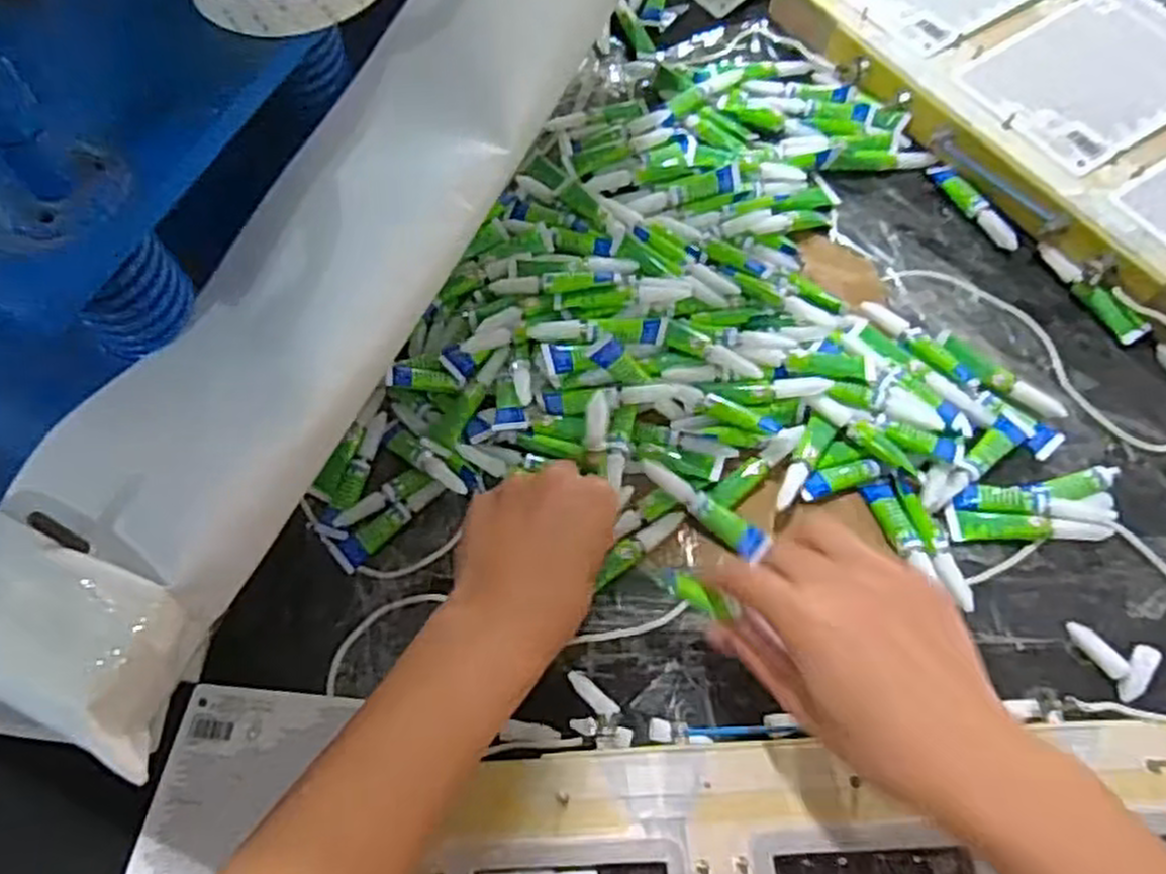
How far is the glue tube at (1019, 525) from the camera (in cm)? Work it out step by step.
Edges: (945, 526), (1114, 527)
Real span ≈ 9.6 cm
Span in pixels = √((1114 − 945)² + (527 − 526)²) = 169 px
Focal length ≈ 790 px
Depth = focal length × real span / span in pixels = 790 × 9.6 / 169 = 44.9 cm
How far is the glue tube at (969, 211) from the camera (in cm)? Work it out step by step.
Edges: (931, 166), (1018, 249)
Real span ≈ 8.3 cm
Span in pixels = √((1018 − 931)² + (249 − 166)²) = 120 px
Depth = focal length × real span / span in pixels = 790 × 8.3 / 120 = 54.6 cm
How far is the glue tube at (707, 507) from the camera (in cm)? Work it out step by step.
Edges: (637, 465), (766, 550)
Real span ≈ 8.8 cm
Span in pixels = √((766 − 637)² + (550 − 465)²) = 154 px
Depth = focal length × real span / span in pixels = 790 × 8.8 / 154 = 45.1 cm
